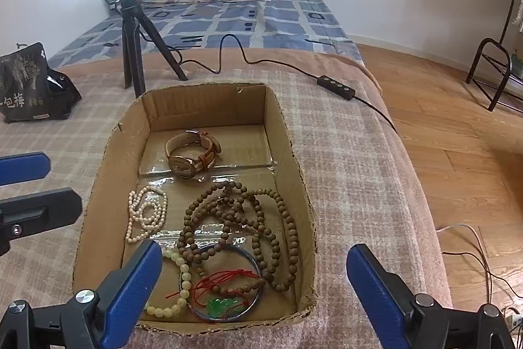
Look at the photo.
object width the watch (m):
0.059
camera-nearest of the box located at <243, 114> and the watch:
watch
